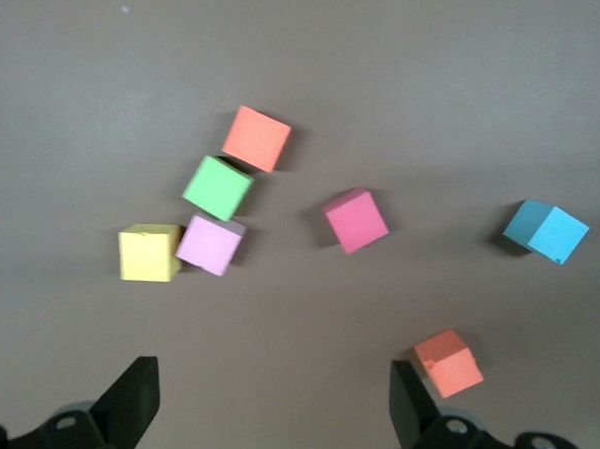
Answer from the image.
Tell me the distance from the viewpoint to point (107, 151). (in centimetres) 52.1
Can you tell if point (237, 44) is more than 100 cm away from the camera? Yes or no? No
Where along the depth axis is point (286, 90), counting from the camera? (in centimetres) 51.5
how far apart point (103, 136) and point (450, 370)
(in centimetres) 56.9
